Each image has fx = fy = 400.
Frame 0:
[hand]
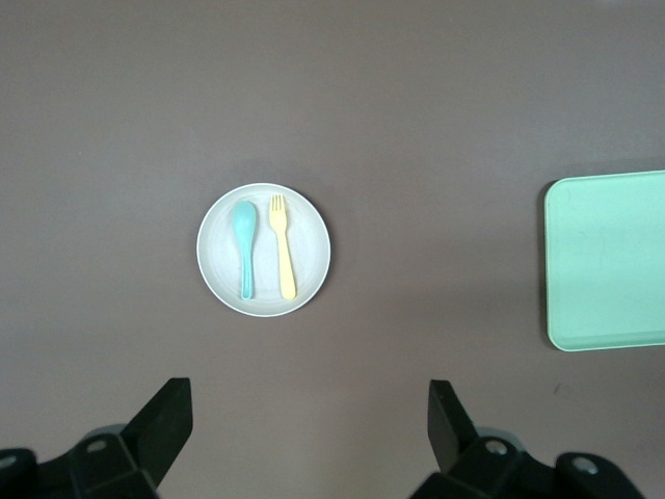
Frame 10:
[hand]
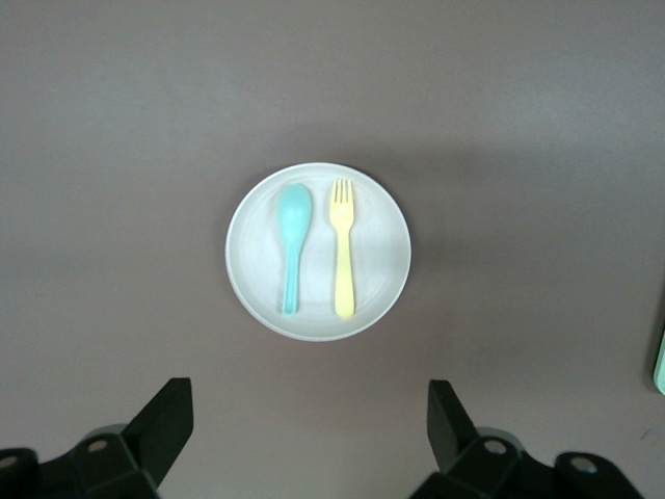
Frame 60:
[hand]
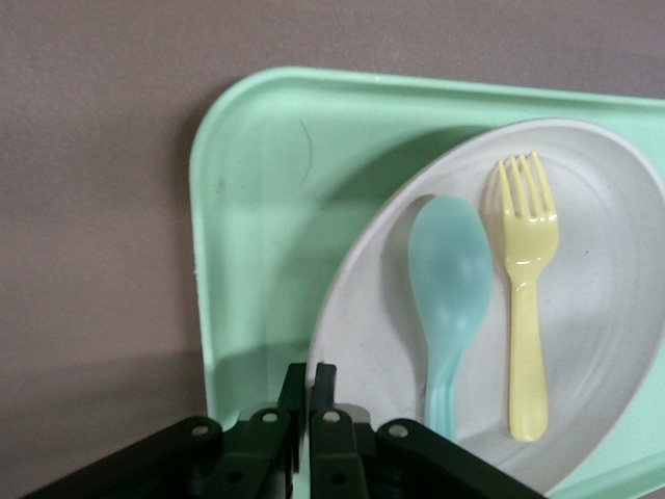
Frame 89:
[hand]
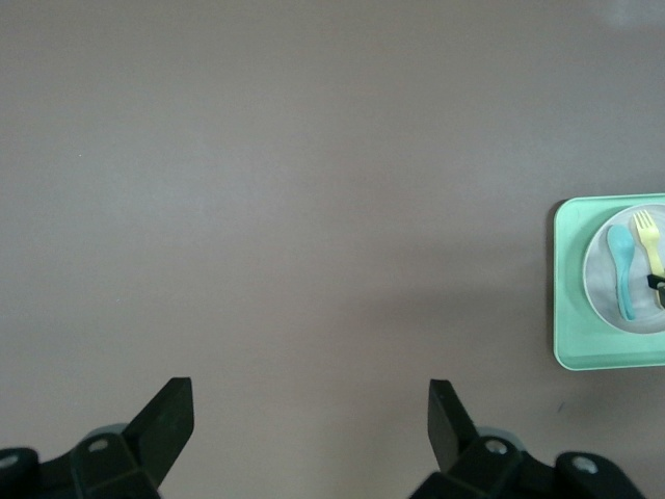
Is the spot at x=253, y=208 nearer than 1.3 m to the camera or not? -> Yes.
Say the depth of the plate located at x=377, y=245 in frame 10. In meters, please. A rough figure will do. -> 0.45 m.
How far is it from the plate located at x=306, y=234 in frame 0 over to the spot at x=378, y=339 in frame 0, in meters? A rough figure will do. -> 0.20 m.
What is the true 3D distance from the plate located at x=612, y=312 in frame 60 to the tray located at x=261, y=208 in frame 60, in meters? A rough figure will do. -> 0.18 m.
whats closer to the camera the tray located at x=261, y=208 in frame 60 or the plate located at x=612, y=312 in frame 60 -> The tray.
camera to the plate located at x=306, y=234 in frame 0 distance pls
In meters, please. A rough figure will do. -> 0.61 m.
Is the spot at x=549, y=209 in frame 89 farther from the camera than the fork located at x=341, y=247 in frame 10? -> Yes.
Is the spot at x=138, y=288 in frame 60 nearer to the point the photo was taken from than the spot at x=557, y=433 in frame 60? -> Yes.
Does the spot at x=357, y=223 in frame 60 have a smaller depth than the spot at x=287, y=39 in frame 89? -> Yes.
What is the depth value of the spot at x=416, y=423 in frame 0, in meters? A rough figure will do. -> 0.64 m.
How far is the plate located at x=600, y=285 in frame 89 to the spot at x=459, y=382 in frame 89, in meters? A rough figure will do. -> 0.26 m.
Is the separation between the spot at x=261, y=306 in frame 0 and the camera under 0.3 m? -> No.
